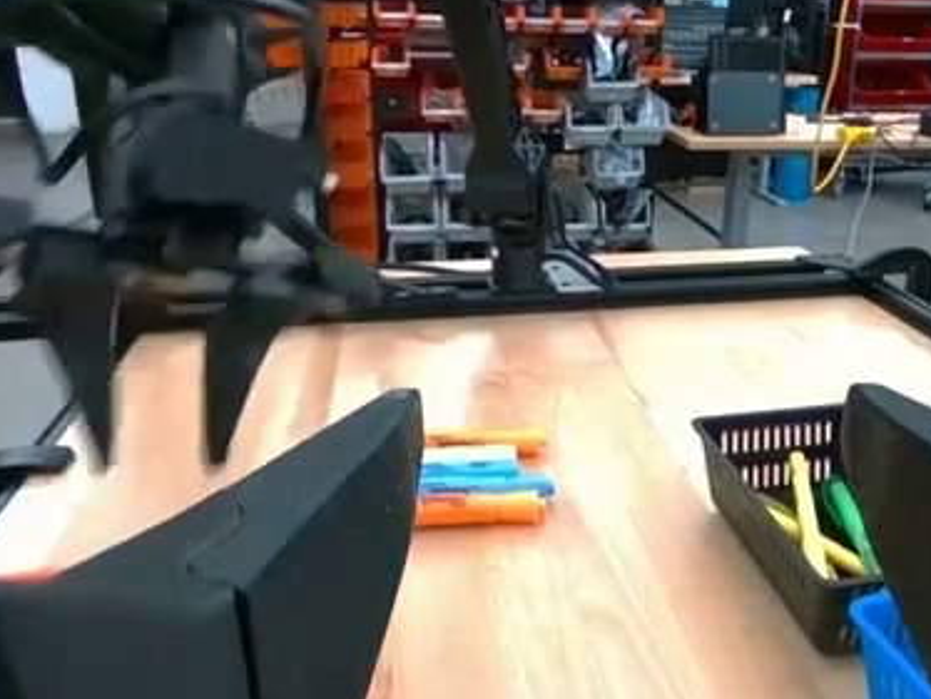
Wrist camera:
How deep is the marker at [449, 511] relative to the fingertips, in the gripper's pointing direction?
A: 18.7cm
B: 29.2cm
Answer: B
Which way should the end effector shift to line up with the marker at [449, 511], left or right?
A: right
B: left
Answer: B
